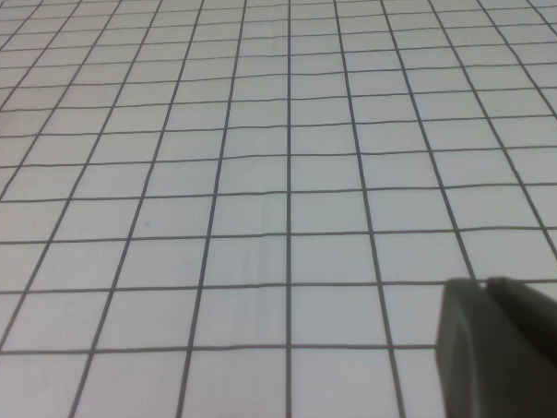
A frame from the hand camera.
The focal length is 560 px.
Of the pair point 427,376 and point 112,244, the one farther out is point 112,244.
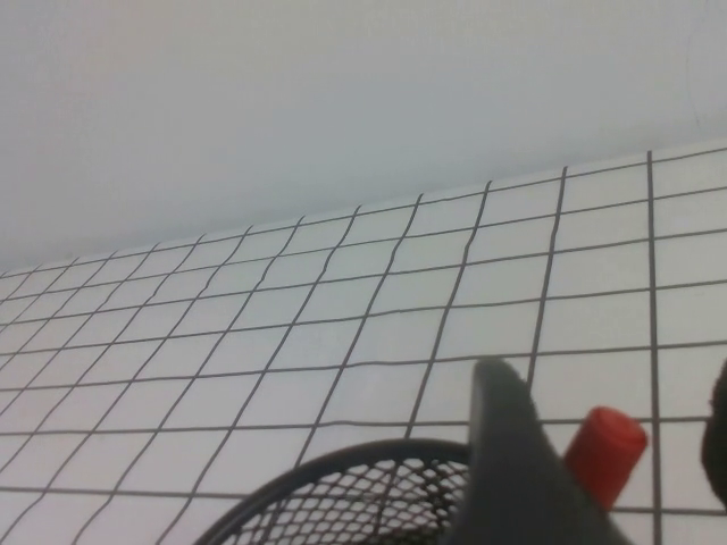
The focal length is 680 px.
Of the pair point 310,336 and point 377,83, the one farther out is point 377,83.
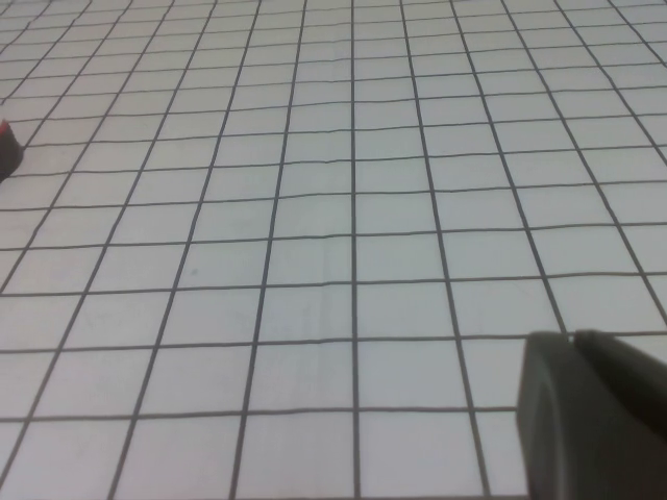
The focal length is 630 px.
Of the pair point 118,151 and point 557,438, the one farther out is point 118,151.
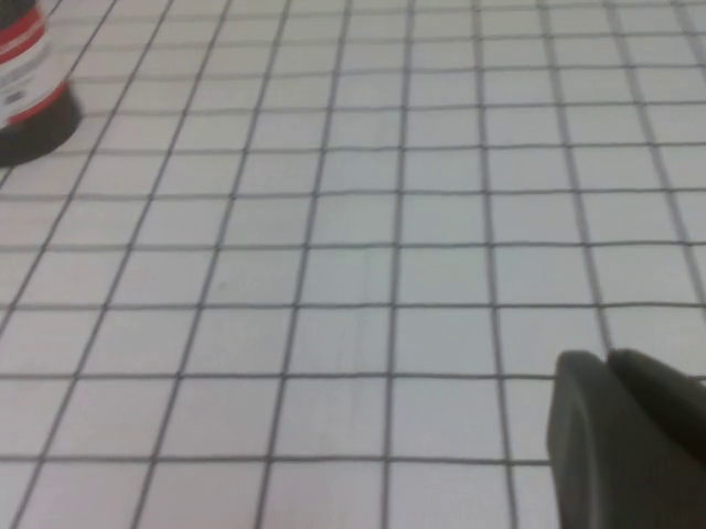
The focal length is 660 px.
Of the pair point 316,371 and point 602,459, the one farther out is point 316,371.
